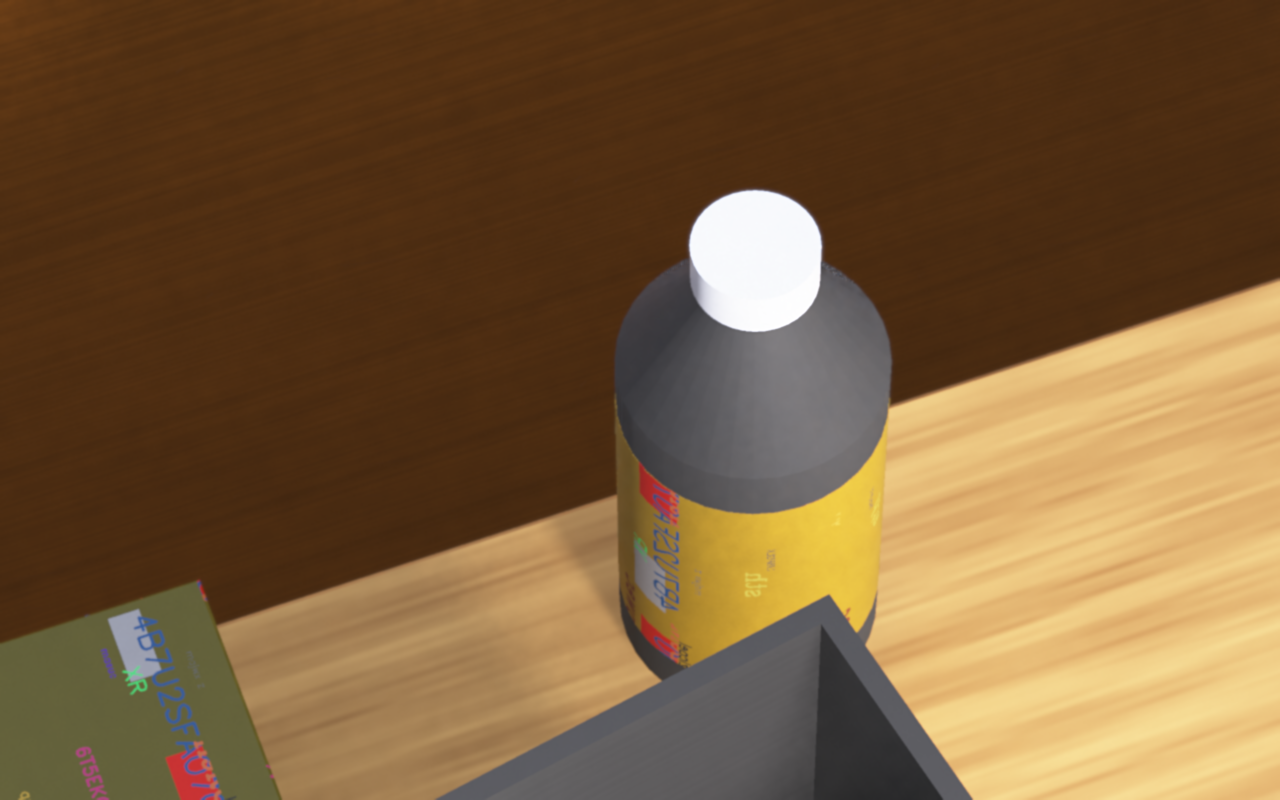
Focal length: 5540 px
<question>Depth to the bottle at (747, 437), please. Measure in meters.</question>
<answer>1.29 m</answer>
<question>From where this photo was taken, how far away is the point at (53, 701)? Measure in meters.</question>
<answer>1.32 m</answer>
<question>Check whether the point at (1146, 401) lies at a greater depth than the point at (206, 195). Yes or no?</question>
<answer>no</answer>
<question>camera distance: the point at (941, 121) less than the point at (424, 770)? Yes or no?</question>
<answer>no</answer>
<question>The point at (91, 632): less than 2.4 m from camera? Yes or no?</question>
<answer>yes</answer>
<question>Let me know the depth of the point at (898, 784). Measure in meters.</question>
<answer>1.16 m</answer>
